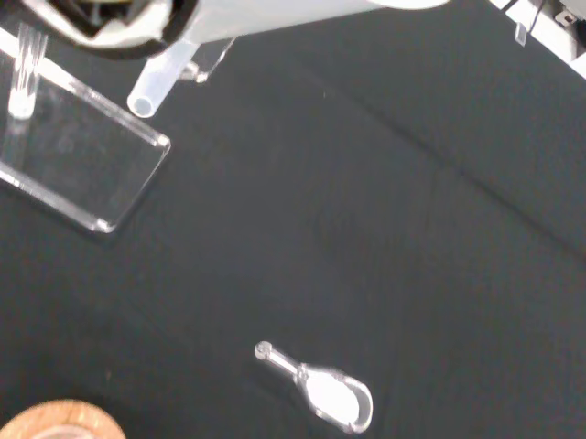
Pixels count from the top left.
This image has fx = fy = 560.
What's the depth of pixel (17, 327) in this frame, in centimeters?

About 35.1 centimeters.

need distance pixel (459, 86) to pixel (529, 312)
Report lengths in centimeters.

About 27.5 centimeters.

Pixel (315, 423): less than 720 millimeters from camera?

Yes.

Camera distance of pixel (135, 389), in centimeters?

About 37.2 centimeters.

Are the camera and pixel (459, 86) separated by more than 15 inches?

Yes.

